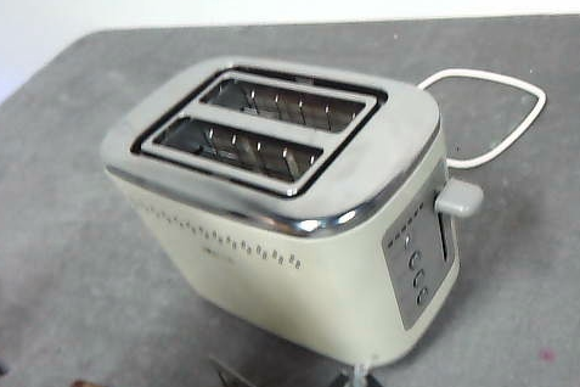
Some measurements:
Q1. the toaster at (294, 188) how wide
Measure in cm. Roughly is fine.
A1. roughly 29 centimeters

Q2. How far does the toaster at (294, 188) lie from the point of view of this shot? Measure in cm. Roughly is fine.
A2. roughly 33 centimeters

